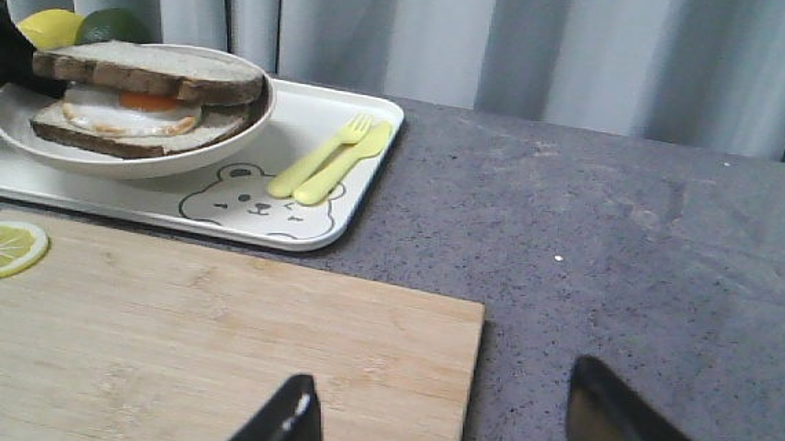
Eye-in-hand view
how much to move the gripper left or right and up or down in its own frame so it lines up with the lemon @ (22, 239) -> left by 25.8 centimeters; down by 8.1 centimeters
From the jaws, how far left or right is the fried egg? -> left by 23.7 centimeters
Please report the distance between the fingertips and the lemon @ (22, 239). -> 39.7 centimeters
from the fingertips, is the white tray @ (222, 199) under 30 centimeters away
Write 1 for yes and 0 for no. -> 0
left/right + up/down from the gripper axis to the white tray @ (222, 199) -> left by 16.8 centimeters; down by 8.7 centimeters
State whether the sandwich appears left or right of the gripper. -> left
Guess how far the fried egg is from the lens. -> 48.1 centimeters
